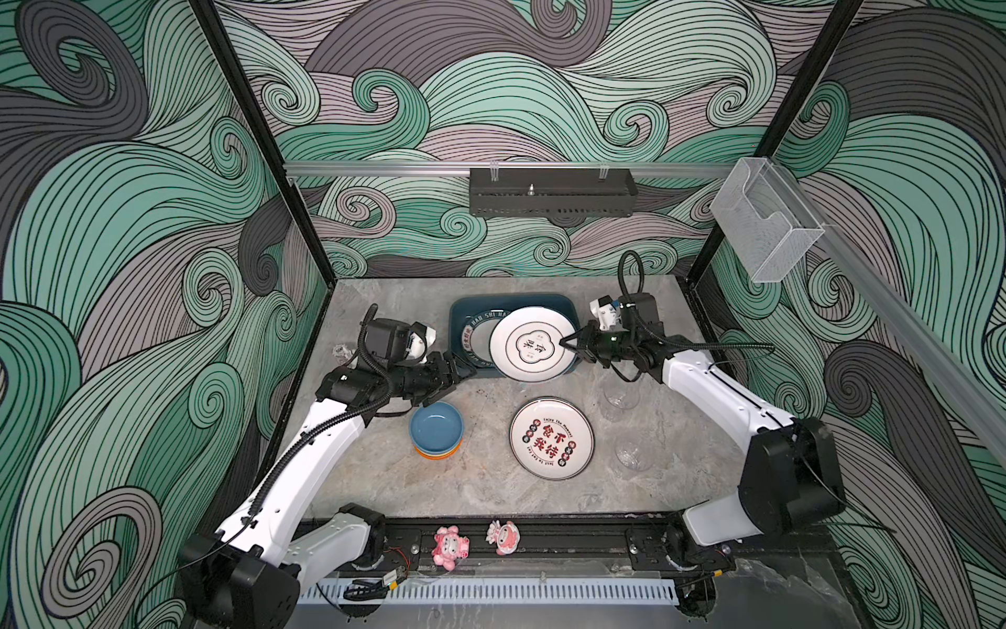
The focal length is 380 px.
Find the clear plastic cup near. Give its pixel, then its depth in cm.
(631, 455), 87.3 cm
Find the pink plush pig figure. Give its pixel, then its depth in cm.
(449, 547), 72.0 cm
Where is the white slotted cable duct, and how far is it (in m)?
(516, 590), 0.710 m
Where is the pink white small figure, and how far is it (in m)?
(506, 537), 0.734 m
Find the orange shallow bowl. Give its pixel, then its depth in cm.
(436, 457), 81.1 cm
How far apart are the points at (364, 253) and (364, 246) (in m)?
0.031
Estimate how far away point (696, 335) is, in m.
1.113
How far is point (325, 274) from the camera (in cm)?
123.9
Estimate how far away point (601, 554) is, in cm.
74.8
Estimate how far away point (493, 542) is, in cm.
74.1
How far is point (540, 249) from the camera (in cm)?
122.2
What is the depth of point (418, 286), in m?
1.232
